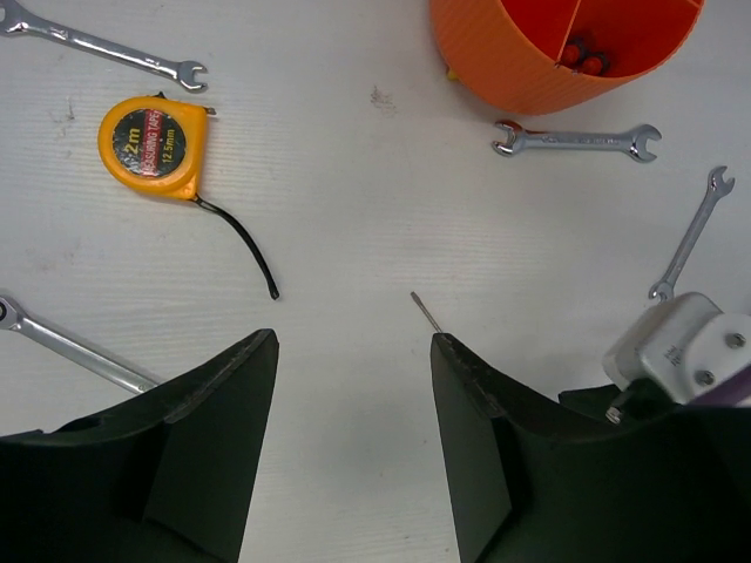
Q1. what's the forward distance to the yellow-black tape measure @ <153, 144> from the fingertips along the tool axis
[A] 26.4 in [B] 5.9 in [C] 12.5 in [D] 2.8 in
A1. [B]

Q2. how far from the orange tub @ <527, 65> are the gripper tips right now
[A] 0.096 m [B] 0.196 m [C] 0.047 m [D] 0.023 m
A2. [B]

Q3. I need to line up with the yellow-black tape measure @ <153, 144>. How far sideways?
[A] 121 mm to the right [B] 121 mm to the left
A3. [B]

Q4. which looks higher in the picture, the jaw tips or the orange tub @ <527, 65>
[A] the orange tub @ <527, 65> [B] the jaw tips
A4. [A]

